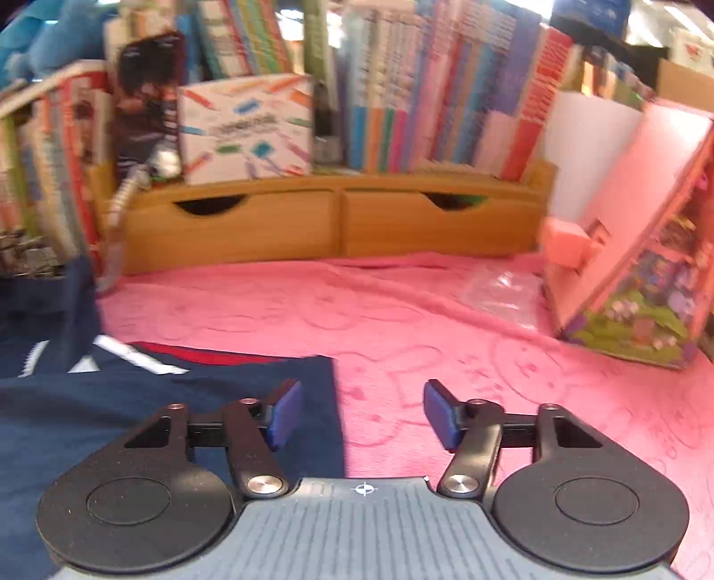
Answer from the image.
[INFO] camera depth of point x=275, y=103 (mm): 232
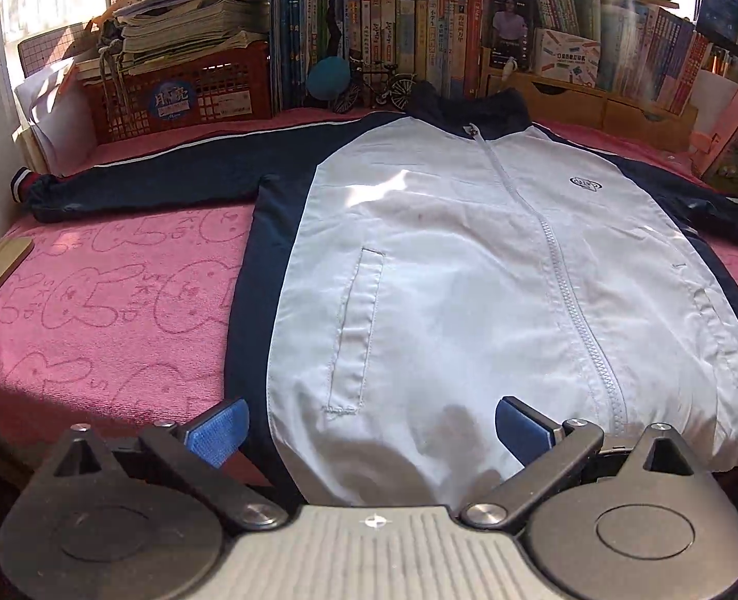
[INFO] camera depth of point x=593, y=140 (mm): 529
